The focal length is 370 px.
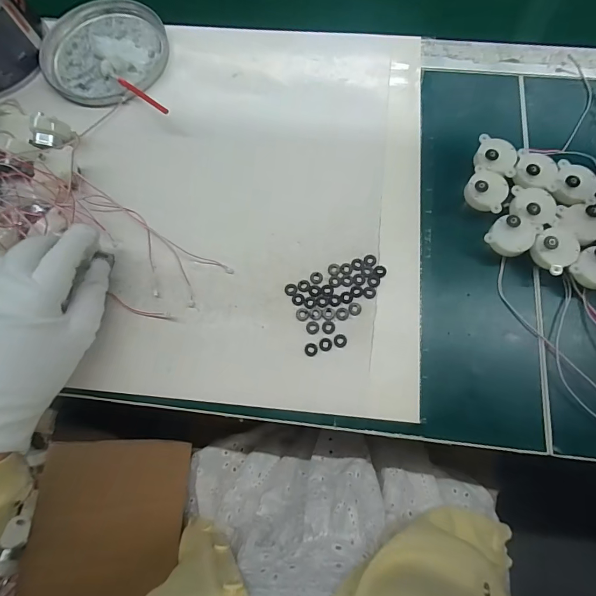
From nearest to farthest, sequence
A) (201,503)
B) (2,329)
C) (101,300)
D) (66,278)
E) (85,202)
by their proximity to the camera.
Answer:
(2,329) < (66,278) < (101,300) < (85,202) < (201,503)

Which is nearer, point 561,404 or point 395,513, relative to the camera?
point 561,404

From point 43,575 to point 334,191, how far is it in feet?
1.350

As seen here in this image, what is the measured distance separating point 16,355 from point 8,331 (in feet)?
0.052

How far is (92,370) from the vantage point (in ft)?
0.932

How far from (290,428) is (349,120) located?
35.6 cm

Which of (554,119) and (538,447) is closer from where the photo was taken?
(538,447)

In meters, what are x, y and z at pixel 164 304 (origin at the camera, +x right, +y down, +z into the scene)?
(-0.111, 0.004, 0.313)

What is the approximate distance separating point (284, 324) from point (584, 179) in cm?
27.4

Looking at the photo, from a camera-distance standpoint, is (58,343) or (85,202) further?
(85,202)

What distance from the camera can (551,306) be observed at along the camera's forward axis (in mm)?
300

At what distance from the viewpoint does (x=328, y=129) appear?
35.1 cm

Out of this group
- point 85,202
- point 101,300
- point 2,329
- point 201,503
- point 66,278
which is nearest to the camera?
point 2,329

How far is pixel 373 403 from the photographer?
28.9 centimetres

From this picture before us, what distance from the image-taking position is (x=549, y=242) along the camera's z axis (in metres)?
0.279

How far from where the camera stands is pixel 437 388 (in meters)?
0.290

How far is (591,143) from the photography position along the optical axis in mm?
328

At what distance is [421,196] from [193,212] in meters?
0.209

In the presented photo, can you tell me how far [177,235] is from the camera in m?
0.334

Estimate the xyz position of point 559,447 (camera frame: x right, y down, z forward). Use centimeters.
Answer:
(19.0, 10.7, 27.2)

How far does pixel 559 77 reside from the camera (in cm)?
34.7

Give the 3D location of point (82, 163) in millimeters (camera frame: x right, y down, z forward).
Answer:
(-201, -127, 344)

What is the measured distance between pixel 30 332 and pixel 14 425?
5.8cm
